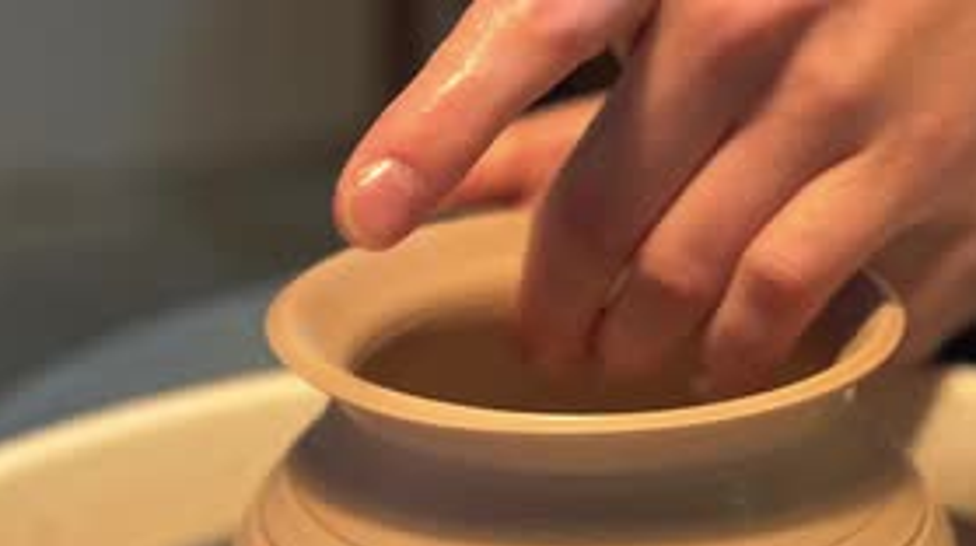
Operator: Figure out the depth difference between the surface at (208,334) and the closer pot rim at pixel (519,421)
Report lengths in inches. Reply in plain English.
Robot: I'd say 12.0 in.
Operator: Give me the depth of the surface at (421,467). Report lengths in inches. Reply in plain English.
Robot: 26.8 in, roughly.
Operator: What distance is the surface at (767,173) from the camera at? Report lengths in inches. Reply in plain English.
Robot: The camera is 27.4 in from the surface at (767,173).
